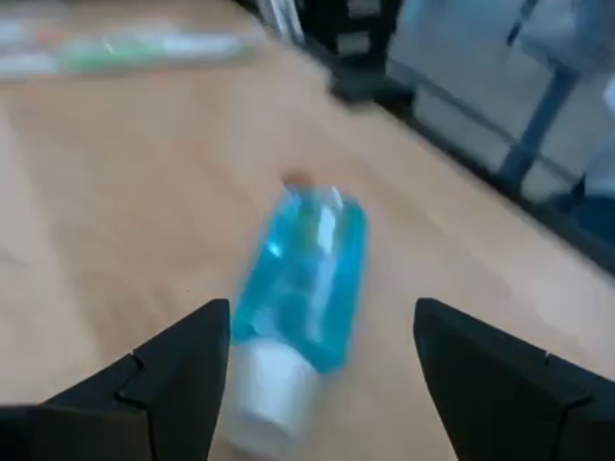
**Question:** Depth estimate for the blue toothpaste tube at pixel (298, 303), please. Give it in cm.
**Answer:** Approximately 11.9 centimeters

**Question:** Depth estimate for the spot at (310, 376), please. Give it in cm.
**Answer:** Approximately 11.2 centimeters

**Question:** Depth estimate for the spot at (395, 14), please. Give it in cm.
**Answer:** Approximately 48.8 centimeters

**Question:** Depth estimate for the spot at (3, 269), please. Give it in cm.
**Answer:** Approximately 13.8 centimeters

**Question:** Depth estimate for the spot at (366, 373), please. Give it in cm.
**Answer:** Approximately 13.5 centimeters

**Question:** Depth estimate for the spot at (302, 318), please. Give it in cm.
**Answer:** Approximately 11.7 centimeters

